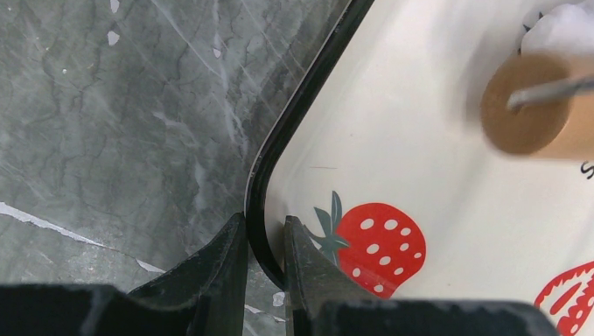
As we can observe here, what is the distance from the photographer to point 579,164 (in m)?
0.203

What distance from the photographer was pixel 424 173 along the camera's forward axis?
0.570 feet

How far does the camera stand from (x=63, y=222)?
0.432 feet

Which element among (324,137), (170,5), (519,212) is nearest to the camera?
(170,5)

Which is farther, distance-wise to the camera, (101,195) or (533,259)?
(533,259)

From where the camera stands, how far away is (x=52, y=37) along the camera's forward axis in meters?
0.121

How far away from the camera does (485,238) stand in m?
0.192

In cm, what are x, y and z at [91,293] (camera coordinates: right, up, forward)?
(-1.9, -1.1, 3.3)

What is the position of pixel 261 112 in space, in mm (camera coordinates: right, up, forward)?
(-14, 22, 148)

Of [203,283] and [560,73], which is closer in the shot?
[203,283]

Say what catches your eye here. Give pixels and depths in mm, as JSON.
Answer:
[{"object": "tabletop", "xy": [71, 125], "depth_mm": 128}, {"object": "tray", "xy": [298, 116], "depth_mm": 150}]

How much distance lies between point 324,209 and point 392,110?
0.051 m

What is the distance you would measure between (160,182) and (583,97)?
153 mm

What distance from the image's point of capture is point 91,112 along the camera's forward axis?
0.423 ft

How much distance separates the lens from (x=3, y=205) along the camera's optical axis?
0.125 m

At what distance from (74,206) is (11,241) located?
24mm

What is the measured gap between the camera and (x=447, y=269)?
0.188m

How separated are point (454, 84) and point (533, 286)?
126 mm
